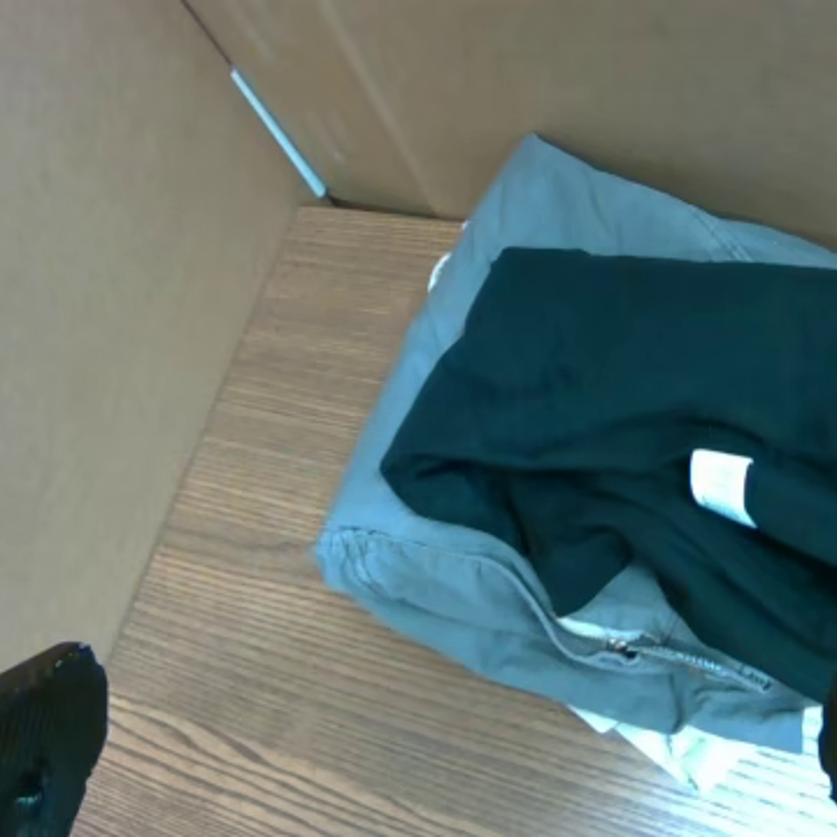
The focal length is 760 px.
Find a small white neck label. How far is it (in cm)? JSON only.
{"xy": [721, 468], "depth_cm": 32.7}
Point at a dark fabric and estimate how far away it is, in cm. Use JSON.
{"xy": [628, 361], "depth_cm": 35.4}
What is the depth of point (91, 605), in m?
0.485
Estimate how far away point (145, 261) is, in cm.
46.1
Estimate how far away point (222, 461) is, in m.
0.533
